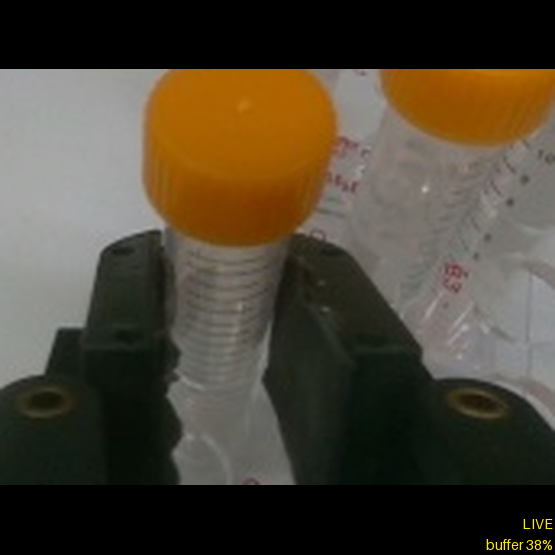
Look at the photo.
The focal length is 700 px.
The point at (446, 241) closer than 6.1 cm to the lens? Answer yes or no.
No
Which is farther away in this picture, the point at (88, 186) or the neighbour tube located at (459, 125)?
The point at (88, 186)
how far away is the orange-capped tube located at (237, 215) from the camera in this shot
6.4 cm
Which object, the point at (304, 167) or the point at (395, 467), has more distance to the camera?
The point at (395, 467)
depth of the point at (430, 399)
7.6 cm
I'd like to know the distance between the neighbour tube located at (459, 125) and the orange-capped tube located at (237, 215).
3.7 cm
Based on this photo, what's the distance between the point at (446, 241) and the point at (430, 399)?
2.6 cm
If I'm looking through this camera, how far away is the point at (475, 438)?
7.1 cm
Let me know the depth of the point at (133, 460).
7.6 cm
